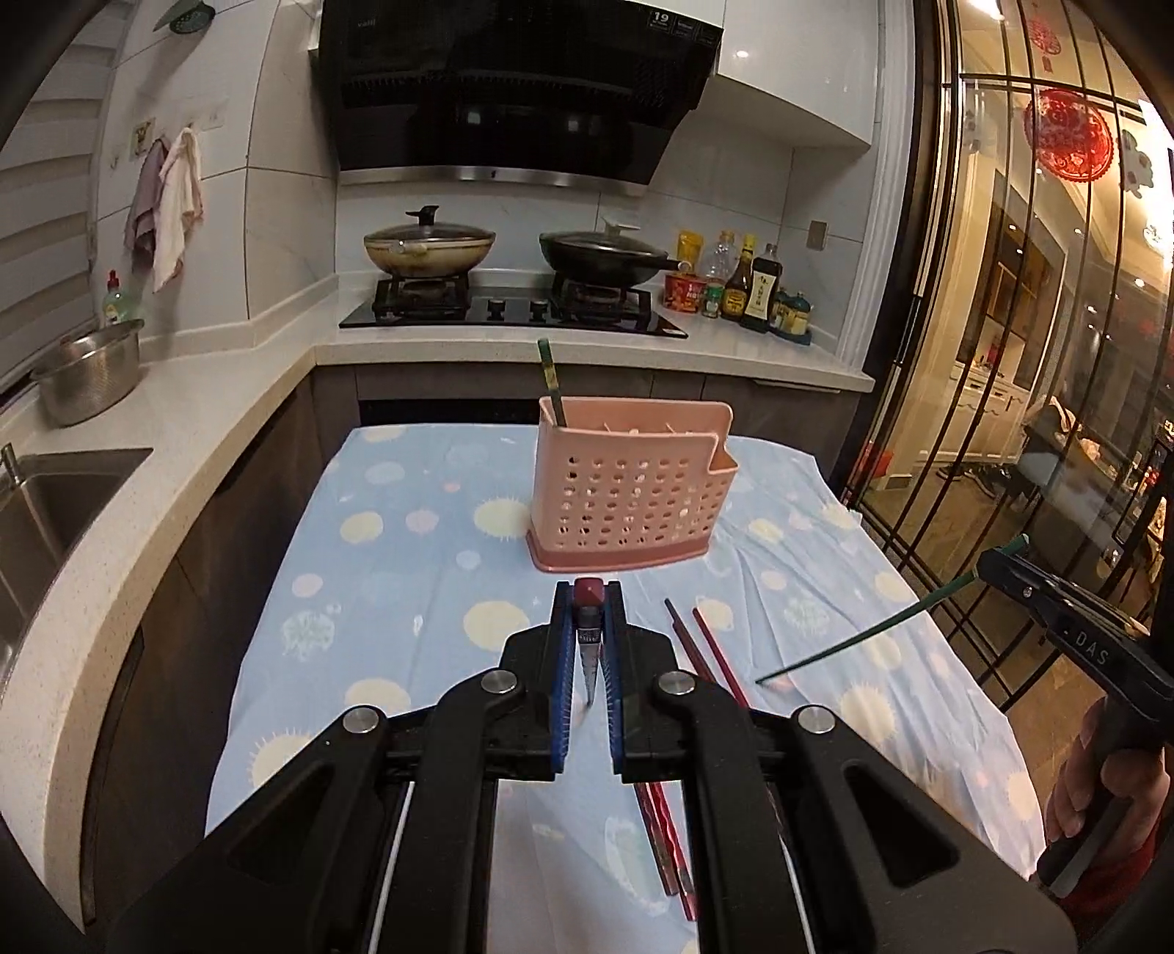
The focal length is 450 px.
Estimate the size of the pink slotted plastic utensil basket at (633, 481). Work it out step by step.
Real size ≈ 15.8 cm
Edge pixels: (629, 569), (635, 399)
Size in pixels = √((635 - 629)² + (569 - 399)²) = 170 px
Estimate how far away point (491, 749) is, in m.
0.062
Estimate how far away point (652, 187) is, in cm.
117.1
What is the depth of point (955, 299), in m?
1.541
